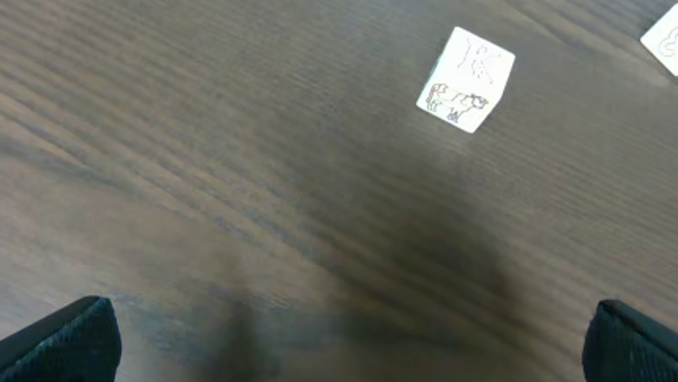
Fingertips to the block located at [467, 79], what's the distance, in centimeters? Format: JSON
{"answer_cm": 14.8}
